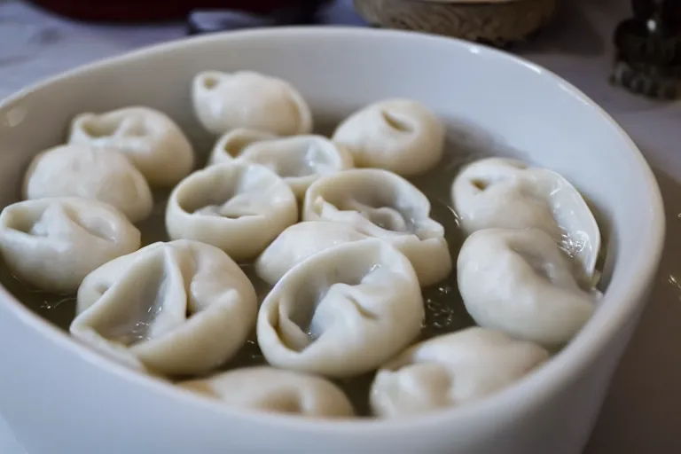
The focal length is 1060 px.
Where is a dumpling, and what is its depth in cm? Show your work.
Location: (168, 308)
Edges: (77, 313), (256, 304)
Span in the image = √((256 − 77)² + (313 − 304)²) = 179 px
Actual span ≈ 4.0 cm
Distance = focal length × actual span ÷ span in the image = 1060 × 4.0 ÷ 179 = 23.7 cm
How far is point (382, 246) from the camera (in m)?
0.24
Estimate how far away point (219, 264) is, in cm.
24.3
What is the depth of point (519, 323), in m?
0.23
